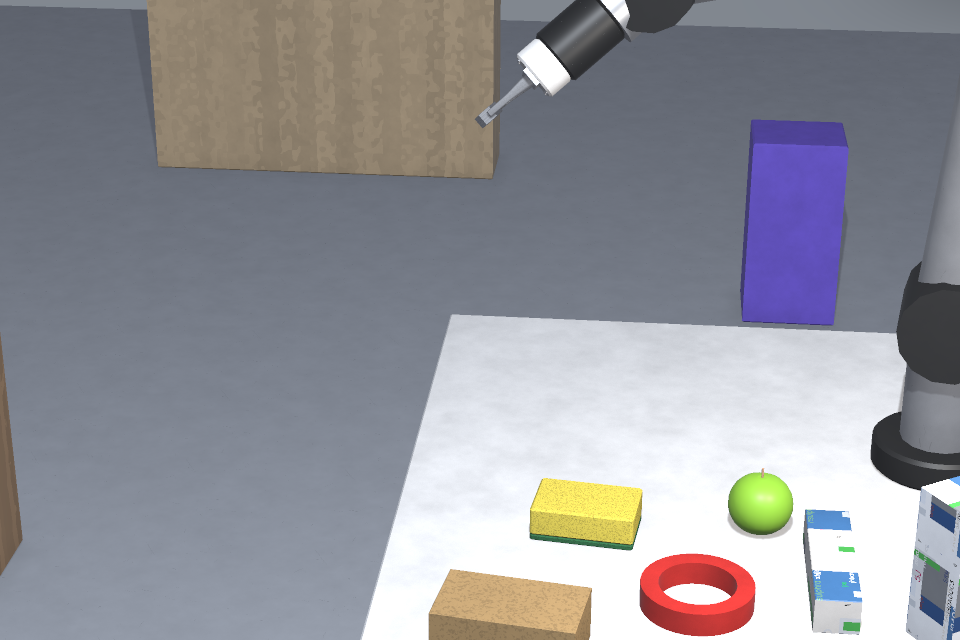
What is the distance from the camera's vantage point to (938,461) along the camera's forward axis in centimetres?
205.5

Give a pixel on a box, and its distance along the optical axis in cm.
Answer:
(832,572), 184.5 cm

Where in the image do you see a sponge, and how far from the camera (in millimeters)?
(586, 514), 1947 millimeters

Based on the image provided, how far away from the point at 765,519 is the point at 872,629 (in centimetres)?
17.7

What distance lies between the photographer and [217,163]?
5084 millimetres

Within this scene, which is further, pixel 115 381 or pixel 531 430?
pixel 115 381

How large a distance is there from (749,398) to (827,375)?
0.121 m

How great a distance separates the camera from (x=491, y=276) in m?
4.428

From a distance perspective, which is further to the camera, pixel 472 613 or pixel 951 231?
pixel 951 231

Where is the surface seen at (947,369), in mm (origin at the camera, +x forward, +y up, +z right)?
(2013, -52, 491)

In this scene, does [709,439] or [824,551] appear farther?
[709,439]

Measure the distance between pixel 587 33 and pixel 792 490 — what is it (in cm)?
54.0

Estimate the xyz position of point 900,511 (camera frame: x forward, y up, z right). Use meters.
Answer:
(2.027, -0.203, 0.445)

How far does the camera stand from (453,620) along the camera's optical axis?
1.743 meters

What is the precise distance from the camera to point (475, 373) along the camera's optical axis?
7.649ft

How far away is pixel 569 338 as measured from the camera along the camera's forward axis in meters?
2.426

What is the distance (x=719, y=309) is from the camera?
426.0 centimetres

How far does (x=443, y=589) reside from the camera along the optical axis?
178.3 cm

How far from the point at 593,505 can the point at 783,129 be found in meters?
2.297
